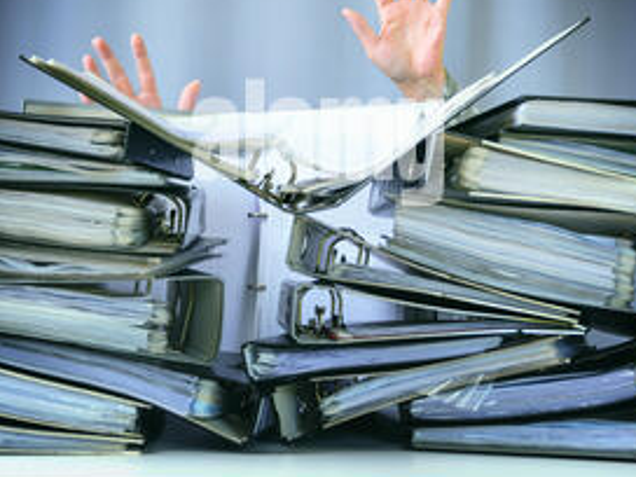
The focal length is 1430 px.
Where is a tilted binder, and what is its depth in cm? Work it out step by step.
Pixel: (298, 136)
Edge pixels: (26, 61), (588, 19)
Size in the image = √((588 − 26)² + (61 − 19)²) = 564 px
True size ≈ 47.2 cm
Distance = focal length × true size ÷ size in the image = 1430 × 47.2 ÷ 564 = 119.7 cm
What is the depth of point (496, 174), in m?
1.191
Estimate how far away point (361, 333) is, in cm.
119.9
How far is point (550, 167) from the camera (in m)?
1.187
